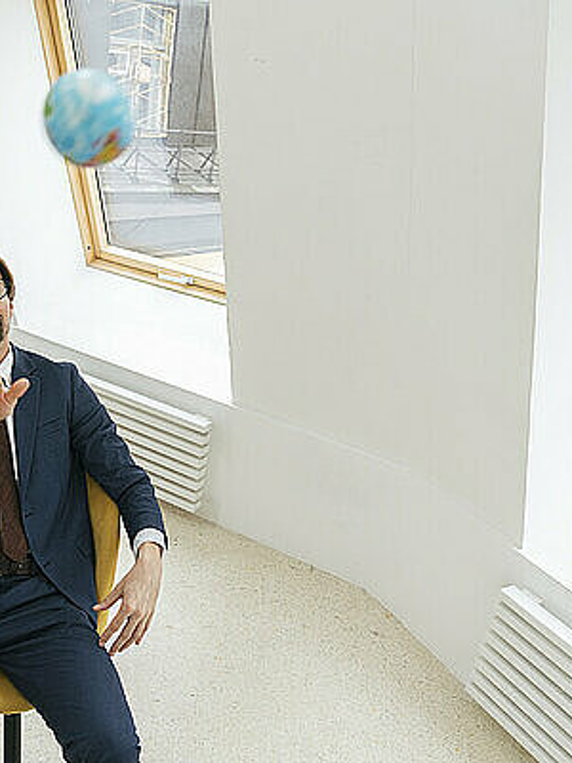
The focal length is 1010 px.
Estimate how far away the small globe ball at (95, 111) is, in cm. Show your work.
Edges: (89, 67), (89, 168)
True size ~ 18.5 cm
Apparent size = 168 - 67 = 101 px
Depth = focal length * true size / apparent size = 1010 * 18.5 / 101 = 185.0 cm
